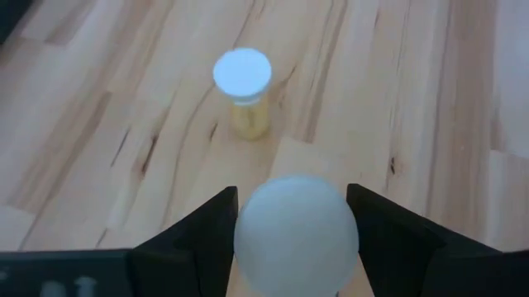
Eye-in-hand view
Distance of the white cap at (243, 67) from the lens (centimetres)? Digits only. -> 12.2
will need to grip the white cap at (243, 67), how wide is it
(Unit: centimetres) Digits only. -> 2.6
